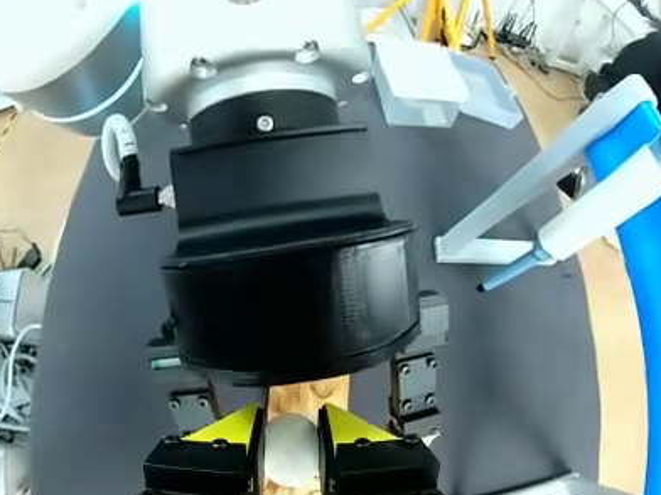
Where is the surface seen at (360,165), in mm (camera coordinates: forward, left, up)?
(114, -10, 27)

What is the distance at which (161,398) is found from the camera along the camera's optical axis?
30.6cm

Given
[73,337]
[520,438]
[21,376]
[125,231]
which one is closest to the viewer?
[520,438]

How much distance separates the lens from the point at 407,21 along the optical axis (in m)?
1.757

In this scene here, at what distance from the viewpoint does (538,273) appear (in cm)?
38.2

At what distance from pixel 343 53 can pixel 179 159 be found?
0.219ft

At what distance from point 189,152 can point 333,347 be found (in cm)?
7.9

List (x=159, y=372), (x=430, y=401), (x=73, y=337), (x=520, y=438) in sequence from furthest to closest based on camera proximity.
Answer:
1. (x=73, y=337)
2. (x=520, y=438)
3. (x=430, y=401)
4. (x=159, y=372)

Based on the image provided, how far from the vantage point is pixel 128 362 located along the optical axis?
31.9 centimetres

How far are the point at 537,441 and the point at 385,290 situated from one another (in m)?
0.369

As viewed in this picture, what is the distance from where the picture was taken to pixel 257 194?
108 mm

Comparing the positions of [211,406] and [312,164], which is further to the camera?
[211,406]

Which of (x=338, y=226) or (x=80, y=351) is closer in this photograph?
(x=338, y=226)

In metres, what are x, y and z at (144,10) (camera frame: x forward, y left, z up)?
(0.100, 0.067, 0.094)

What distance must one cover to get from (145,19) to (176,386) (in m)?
0.153

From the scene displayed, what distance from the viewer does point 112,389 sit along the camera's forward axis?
0.998 ft

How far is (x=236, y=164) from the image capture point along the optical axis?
4.25 inches

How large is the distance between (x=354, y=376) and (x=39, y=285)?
3.675ft

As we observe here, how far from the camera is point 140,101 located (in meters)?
0.222

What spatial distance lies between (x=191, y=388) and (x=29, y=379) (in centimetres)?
128.9

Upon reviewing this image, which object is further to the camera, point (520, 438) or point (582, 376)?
point (582, 376)

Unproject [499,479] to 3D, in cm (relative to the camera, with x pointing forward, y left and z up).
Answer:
(28.0, -18.4, -23.2)

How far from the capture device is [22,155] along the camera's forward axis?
1.433 metres
